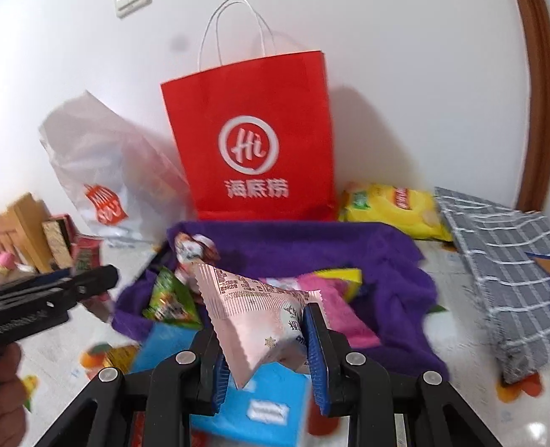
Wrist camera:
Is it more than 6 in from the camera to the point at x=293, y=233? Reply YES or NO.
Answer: YES.
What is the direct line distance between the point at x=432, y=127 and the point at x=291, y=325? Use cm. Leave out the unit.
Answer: 45.3
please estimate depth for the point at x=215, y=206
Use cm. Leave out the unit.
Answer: 41.0
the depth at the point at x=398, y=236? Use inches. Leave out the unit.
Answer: 12.5
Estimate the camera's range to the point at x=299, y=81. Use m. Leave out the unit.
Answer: 0.275
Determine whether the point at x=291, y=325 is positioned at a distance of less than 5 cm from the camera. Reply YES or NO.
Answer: NO.
